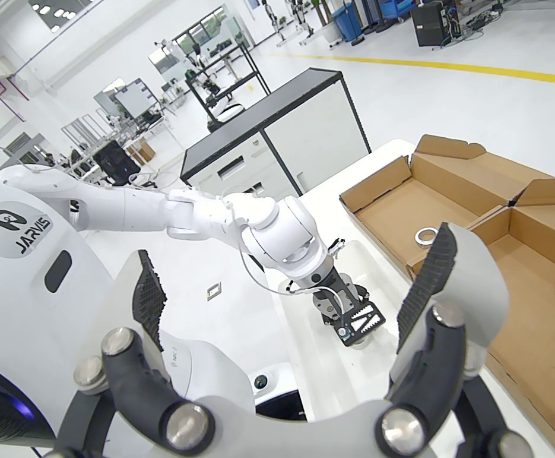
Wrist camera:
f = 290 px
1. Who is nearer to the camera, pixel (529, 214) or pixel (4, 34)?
Looking at pixel (529, 214) and pixel (4, 34), what sits nearer the lens is pixel (529, 214).
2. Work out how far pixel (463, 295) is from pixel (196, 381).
Between pixel (463, 295) and pixel (196, 381), the distance is 0.51 m.
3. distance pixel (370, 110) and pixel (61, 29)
In the real scene, pixel (370, 110) and pixel (61, 29) are separated by 5.89 m, point to point.
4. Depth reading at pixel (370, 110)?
Pixel (370, 110) lies at roughly 2.92 m from the camera.
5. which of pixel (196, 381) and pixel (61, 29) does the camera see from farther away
For pixel (196, 381) versus pixel (61, 29), the deeper object is pixel (61, 29).
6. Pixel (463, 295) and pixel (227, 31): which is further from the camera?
Of the pair pixel (463, 295) and pixel (227, 31), the one farther out is pixel (227, 31).
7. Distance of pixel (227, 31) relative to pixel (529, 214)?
The straight-line distance between pixel (529, 214) and pixel (227, 31) is 6.32 m.
